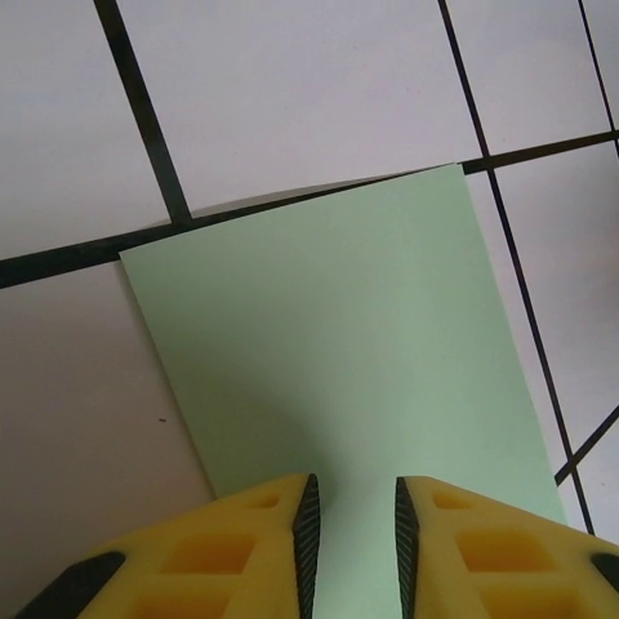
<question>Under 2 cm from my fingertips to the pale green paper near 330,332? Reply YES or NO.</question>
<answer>NO</answer>
